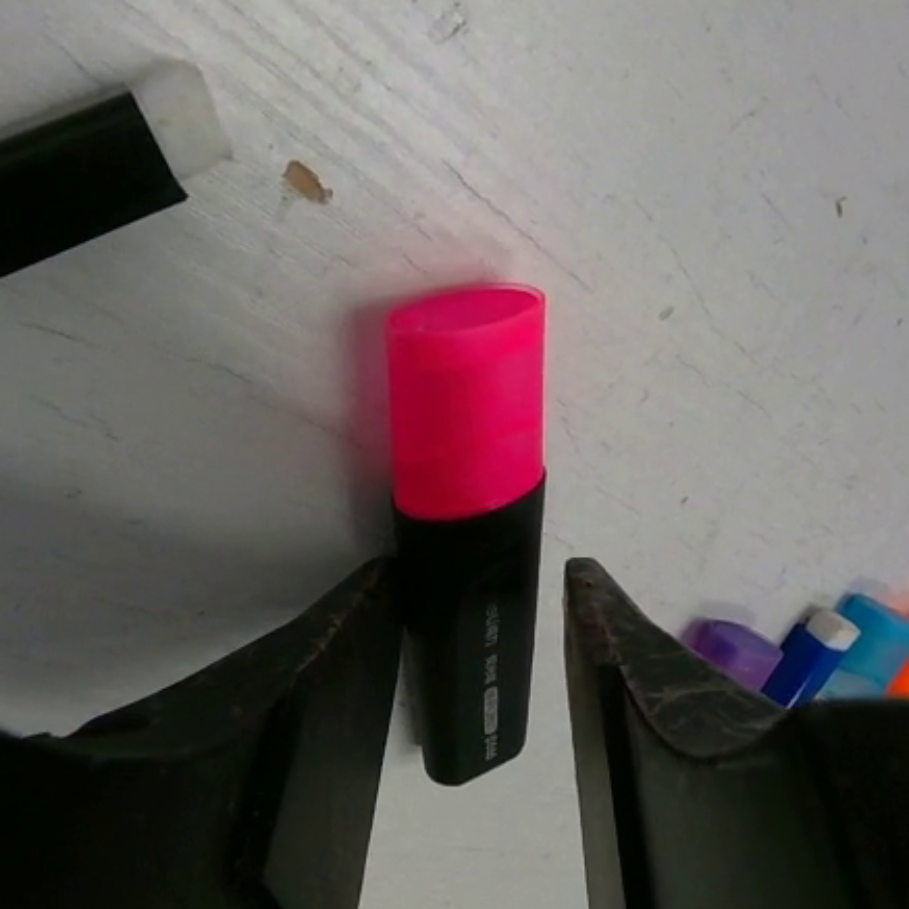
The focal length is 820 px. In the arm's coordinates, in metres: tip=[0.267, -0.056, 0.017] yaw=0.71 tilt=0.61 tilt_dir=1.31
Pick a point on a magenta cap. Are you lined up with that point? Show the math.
Magenta cap: at (469, 344)
Spot straight below the gripper: (477, 573)
Offset right in the image ≈ -0.005 m
Offset up in the image ≈ 0.049 m
Image right, in the arm's axes = (cos(yaw), sin(yaw)) = (cos(0.71), sin(0.71)) = (0.758, 0.652)
Image up, in the arm's axes = (-sin(yaw), cos(yaw)) = (-0.652, 0.758)
Move = offset right × image right + offset up × image up = -0.005 × (0.758, 0.652) + 0.049 × (-0.652, 0.758) = (-0.036, 0.034) m
Goal = tip + move = (0.267, -0.056) + (-0.036, 0.034) = (0.231, -0.022) m
Distance to move = √((-0.036)² + 0.034²) = 0.050 m
Lined up (within 0.02 m)? 0.050 ≥ 0.02, so no
